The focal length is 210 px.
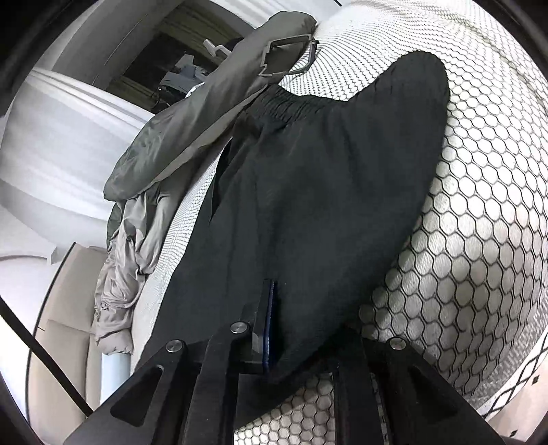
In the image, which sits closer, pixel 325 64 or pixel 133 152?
pixel 325 64

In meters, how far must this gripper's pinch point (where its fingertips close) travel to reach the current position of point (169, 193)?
0.680

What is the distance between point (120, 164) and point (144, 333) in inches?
28.56

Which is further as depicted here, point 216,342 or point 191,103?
point 191,103

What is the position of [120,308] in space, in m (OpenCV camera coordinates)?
(-0.807, 0.367, 0.777)

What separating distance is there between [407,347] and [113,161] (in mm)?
2180

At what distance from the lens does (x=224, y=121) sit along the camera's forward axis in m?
0.449

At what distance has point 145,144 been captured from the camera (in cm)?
61.6

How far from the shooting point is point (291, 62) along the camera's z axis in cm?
38.4

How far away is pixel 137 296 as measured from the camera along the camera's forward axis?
0.779 m

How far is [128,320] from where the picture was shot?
2.576 feet

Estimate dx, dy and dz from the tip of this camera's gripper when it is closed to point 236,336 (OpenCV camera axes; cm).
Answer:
(-1.9, 0.3, -5.5)

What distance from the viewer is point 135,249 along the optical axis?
662 mm

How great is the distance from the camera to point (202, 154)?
2.147ft

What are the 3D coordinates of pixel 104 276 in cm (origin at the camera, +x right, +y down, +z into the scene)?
(-102.7, 23.8, 88.0)

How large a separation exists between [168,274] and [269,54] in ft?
2.009

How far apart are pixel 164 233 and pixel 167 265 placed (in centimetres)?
18.1

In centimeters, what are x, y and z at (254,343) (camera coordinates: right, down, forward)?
(-1.1, 4.2, 7.4)

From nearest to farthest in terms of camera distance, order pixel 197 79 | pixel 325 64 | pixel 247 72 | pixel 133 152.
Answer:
pixel 325 64, pixel 247 72, pixel 133 152, pixel 197 79

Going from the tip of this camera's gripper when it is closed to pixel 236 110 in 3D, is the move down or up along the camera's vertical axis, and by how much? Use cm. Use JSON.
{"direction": "up", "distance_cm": 33.6}

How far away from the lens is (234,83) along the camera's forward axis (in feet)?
1.230

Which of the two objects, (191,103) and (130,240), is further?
(130,240)

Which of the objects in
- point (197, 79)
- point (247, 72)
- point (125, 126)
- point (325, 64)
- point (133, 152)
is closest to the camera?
point (325, 64)

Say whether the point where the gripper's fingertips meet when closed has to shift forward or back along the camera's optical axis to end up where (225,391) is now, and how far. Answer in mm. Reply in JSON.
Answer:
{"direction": "back", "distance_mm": 82}

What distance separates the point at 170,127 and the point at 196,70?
12.830ft

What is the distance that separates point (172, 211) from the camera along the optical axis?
67.3cm

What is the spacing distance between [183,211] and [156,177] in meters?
0.141
